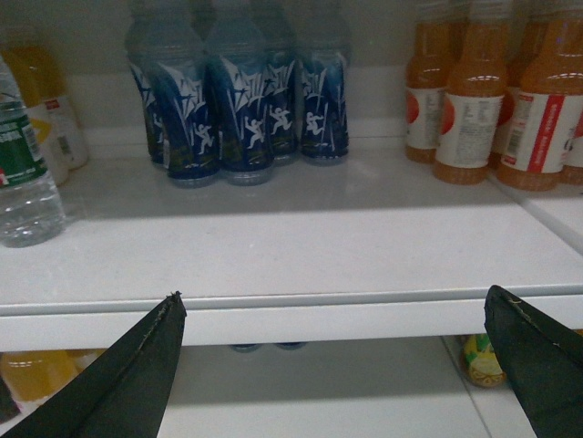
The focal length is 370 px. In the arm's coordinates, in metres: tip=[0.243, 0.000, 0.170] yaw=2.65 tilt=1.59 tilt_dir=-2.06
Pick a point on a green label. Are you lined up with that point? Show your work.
Green label: at (23, 174)
Spot straight below the gripper: below the picture
Error right in the picture ≈ -0.254 m
Error up in the picture ≈ 0.228 m
Picture right, in the arm's axes = (cos(yaw), sin(yaw)) = (cos(2.65), sin(2.65)) = (-0.882, 0.472)
Picture up, in the arm's axes = (-sin(yaw), cos(yaw)) = (-0.472, -0.882)
Move = error right · picture right + error up · picture up = -0.254 · (-0.882, 0.472) + 0.228 · (-0.472, -0.882) = (0.116, -0.321) m
Target = tip + move = (0.243, 0.000) + (0.116, -0.321) = (0.359, -0.321) m
Distance to move = √(0.116² + (-0.321)²) = 0.341 m
Lined up (within 0.02 m)? 0.341 ≥ 0.02, so no
